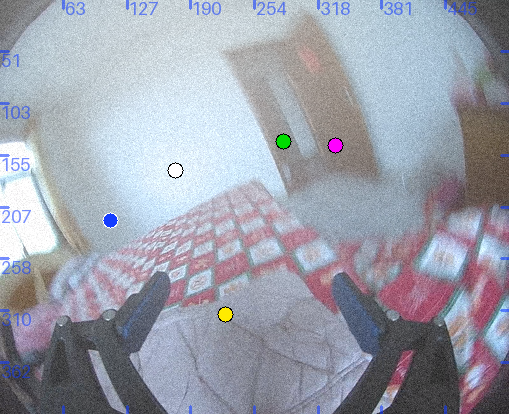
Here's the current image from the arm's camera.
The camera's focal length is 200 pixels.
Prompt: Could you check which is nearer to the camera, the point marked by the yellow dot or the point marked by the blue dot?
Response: the point marked by the yellow dot

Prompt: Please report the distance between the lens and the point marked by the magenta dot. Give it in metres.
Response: 2.12 m

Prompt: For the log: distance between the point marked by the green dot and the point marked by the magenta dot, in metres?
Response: 1.23 m

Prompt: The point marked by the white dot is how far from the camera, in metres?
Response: 1.96 m

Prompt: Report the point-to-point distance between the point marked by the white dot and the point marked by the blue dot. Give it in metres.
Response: 1.01 m

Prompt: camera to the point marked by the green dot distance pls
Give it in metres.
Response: 3.18 m

